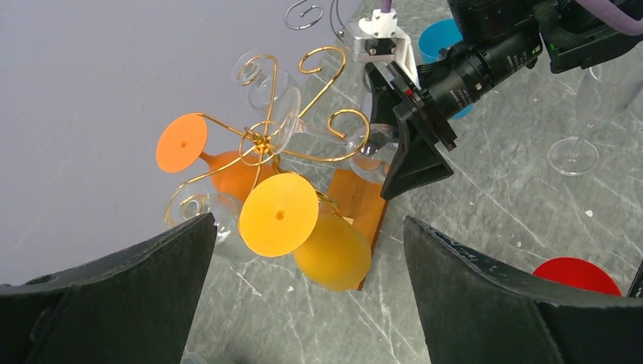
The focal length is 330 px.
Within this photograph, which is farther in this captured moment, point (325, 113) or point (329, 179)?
point (325, 113)

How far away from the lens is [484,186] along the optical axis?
55.7 cm

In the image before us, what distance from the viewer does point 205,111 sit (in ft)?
2.168

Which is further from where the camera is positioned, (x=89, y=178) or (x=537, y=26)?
(x=89, y=178)

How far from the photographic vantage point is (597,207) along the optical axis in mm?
480

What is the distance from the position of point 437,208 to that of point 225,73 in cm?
48.9

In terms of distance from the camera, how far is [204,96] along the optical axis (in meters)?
0.647

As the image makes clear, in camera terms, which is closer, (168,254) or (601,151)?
(168,254)

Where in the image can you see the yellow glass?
(330, 250)

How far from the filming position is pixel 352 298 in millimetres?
572

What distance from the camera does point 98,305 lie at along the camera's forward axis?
72 millimetres

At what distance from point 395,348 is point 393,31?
0.460 m

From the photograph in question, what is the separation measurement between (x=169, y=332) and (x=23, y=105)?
52.9 centimetres

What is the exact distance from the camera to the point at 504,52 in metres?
0.291

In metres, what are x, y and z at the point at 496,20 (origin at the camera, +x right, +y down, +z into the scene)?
(0.146, -0.136, 0.269)

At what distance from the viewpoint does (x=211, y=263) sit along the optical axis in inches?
28.54

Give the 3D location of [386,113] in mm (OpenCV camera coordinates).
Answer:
(77, -83, 384)

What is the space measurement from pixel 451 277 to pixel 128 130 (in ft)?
2.011
